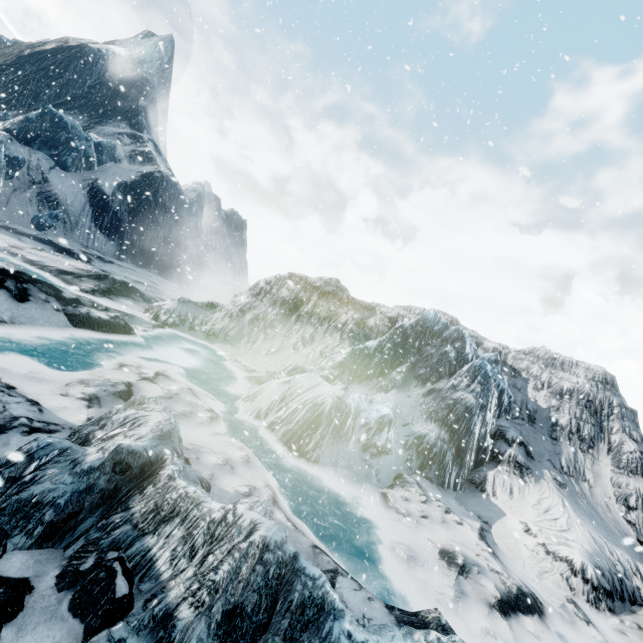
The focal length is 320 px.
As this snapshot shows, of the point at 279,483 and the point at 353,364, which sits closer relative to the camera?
the point at 279,483

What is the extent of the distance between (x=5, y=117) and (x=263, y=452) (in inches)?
1819

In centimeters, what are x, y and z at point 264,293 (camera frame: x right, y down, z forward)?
(-296, -144, 1678)

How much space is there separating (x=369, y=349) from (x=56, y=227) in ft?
86.0

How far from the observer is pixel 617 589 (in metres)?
6.27

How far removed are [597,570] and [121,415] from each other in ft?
29.2

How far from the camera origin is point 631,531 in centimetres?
896

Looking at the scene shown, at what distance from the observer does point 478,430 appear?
9953 millimetres

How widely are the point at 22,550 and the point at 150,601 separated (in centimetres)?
100

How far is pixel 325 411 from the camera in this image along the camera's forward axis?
23.7ft

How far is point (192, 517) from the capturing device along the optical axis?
246cm

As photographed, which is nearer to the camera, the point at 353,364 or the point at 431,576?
the point at 431,576

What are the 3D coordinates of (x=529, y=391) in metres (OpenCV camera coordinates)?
(8.41, 2.82, 12.98)

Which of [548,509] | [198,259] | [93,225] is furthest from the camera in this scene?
[198,259]

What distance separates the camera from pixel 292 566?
92.7 inches

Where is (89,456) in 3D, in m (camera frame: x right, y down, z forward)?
(-1.96, 1.14, 2.72)

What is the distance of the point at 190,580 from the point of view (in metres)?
2.14

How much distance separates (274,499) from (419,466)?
4.89 meters

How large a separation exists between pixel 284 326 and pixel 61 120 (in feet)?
101

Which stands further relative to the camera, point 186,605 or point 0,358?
point 0,358

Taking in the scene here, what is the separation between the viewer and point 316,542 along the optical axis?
448 centimetres

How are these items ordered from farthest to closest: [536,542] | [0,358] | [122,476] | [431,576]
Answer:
[536,542]
[0,358]
[431,576]
[122,476]

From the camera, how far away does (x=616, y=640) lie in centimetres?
534
